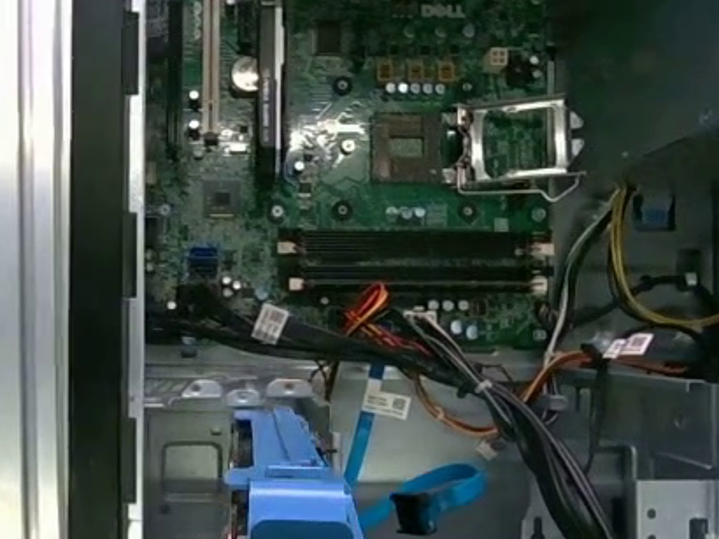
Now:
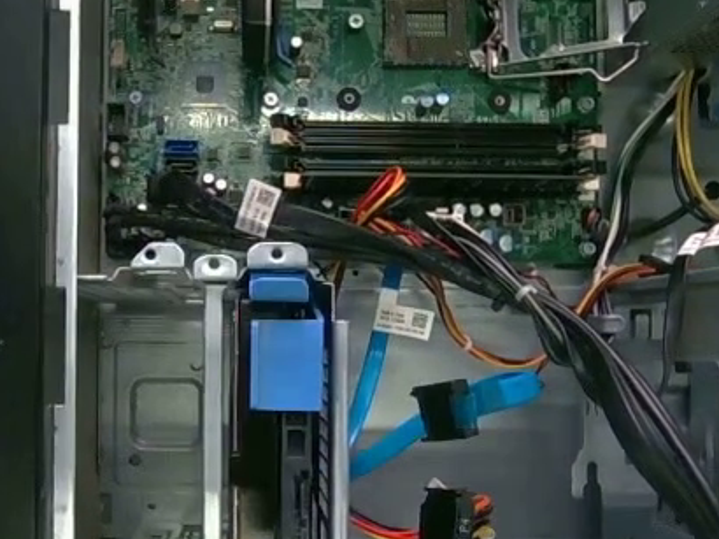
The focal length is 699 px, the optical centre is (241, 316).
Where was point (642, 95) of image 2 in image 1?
[588, 202]
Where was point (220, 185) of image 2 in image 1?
[236, 285]
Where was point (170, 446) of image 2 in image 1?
[195, 498]
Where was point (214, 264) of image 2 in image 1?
[242, 395]
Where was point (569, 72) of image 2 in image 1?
[523, 192]
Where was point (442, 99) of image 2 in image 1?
[420, 211]
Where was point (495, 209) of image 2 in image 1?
[463, 305]
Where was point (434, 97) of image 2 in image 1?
[413, 209]
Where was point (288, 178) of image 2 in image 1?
[292, 282]
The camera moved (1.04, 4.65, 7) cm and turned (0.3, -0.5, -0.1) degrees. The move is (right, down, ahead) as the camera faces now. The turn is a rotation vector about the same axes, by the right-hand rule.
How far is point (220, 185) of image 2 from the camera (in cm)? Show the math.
Same point in image 1: (236, 285)
Lens distortion: small
Corrected for the turn = (236, 285) rotated by (-0.3, 0.5, 0.1) degrees = (242, 289)
Disparity in y = 289 - 185 = 104 px
Pixels from centre = 289 - 316 = -27 px
Depth = (focal length * move down - pixels from centre * move ahead) / disparity = (699 * 4.65 - (-27) * 7) / 104 = (3250.35 - (-189)) / 104 = 3439.35 / 104 = 33.1 cm
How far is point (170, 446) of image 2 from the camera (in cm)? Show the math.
Same point in image 1: (195, 498)
Lens distortion: small
Corrected for the turn = (195, 498) rotated by (-0.3, 0.5, 0.1) degrees = (201, 502)
Disparity in y = 502 - 446 = 56 px
Pixels from centre = 502 - 316 = 186 px
Depth = (focal length * move down - pixels from centre * move ahead) / disparity = (699 * 4.65 - 186 * 7) / 56 = (3250.35 - 1302) / 56 = 1948.35 / 56 = 34.8 cm
